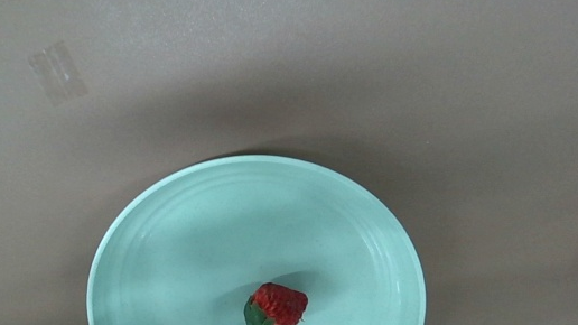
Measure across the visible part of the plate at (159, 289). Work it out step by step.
Real size ≈ 19.3 cm
Edge pixels: (86, 300), (425, 300)
Size in pixels = 425 − 86 = 339 px
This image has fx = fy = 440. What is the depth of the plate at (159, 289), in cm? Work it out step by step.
Depth = focal length × real size ÷ size in pixels = 440 × 19.3 ÷ 339 = 25.1 cm
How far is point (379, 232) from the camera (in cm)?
24.5
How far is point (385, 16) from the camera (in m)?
0.22
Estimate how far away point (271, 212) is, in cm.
25.5
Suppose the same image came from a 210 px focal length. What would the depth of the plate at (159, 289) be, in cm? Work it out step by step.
Depth = focal length × real size ÷ size in pixels = 210 × 19.3 ÷ 339 = 12.0 cm
